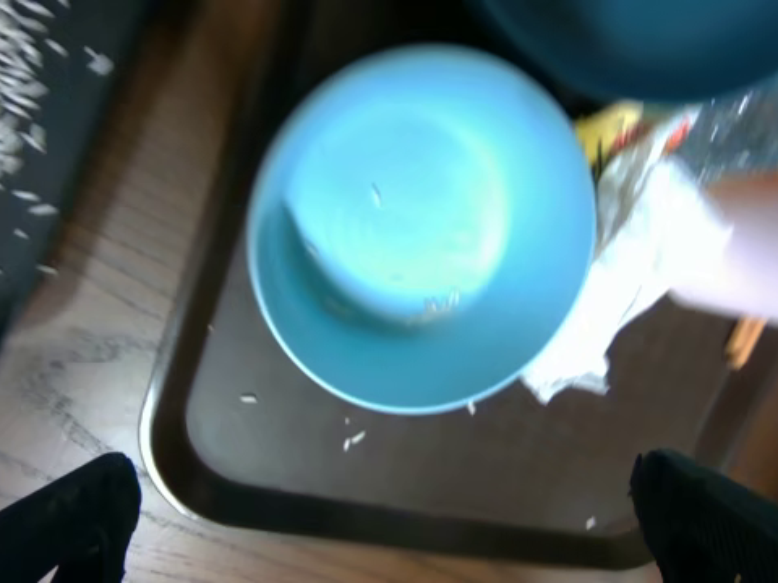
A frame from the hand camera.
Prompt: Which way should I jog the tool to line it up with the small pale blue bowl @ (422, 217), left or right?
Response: right

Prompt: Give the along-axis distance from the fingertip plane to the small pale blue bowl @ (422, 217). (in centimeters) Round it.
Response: 14

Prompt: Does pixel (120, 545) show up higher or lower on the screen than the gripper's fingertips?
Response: lower

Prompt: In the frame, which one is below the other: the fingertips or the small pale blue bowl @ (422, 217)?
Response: the fingertips

